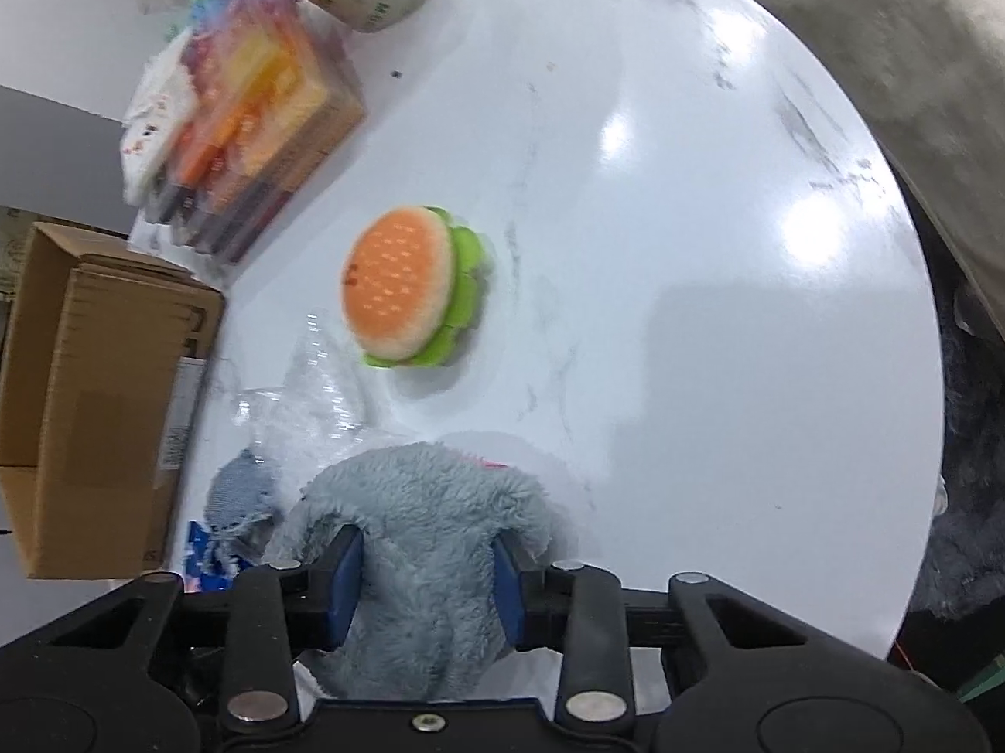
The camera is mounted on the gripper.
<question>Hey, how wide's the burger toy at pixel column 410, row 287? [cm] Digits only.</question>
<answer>5.2</answer>
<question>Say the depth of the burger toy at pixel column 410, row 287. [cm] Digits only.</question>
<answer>20.1</answer>
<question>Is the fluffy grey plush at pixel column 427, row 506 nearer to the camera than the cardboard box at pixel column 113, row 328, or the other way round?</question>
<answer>fluffy grey plush</answer>
